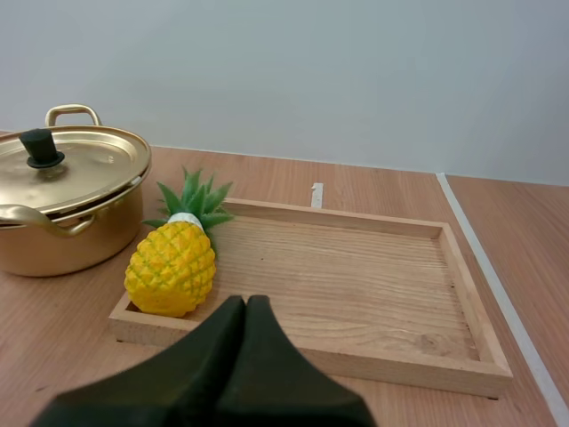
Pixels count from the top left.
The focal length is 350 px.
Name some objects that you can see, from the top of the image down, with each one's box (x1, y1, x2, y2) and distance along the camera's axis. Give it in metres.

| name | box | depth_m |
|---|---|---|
| gold pot lid | [0, 104, 150, 214] | 0.283 |
| gold metal pot | [0, 104, 150, 277] | 0.256 |
| yellow toy pineapple | [124, 170, 233, 317] | 0.216 |
| wooden tray | [109, 200, 512, 398] | 0.274 |

